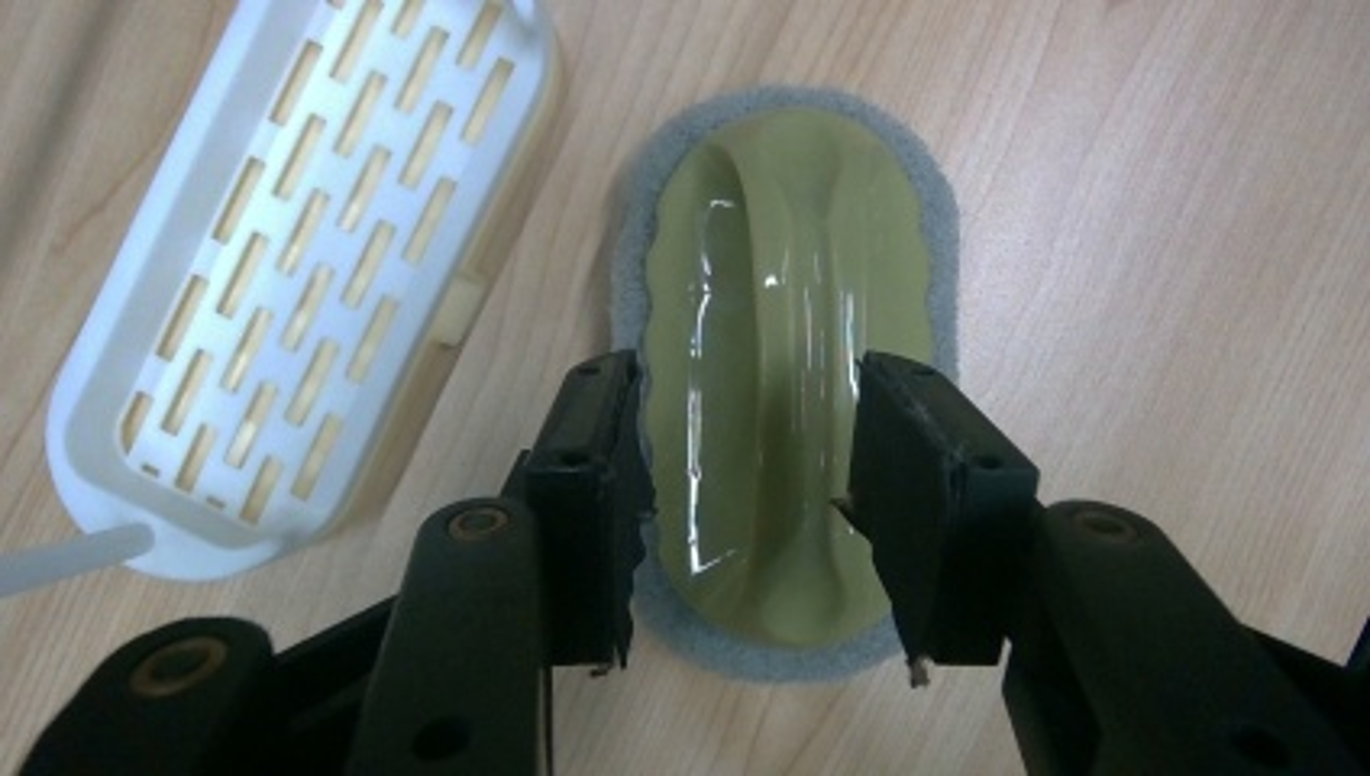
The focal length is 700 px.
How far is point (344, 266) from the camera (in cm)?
16.9
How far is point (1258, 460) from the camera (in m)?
0.18
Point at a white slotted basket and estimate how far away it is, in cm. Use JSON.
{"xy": [298, 257], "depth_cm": 17.0}
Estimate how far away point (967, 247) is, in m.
0.18
